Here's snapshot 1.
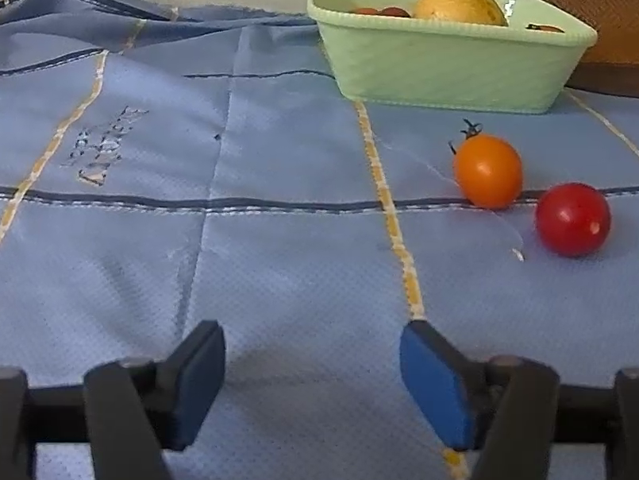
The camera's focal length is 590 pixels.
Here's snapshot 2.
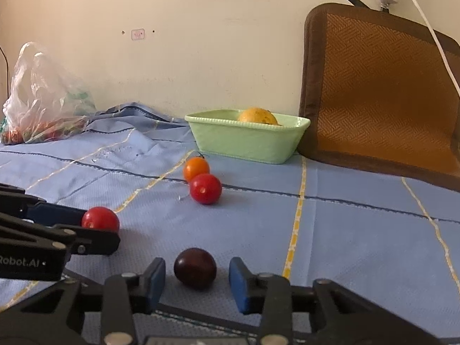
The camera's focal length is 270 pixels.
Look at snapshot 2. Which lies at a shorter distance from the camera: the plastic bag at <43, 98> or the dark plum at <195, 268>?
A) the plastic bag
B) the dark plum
B
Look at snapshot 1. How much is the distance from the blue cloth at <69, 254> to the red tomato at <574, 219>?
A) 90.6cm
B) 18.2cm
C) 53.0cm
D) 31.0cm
B
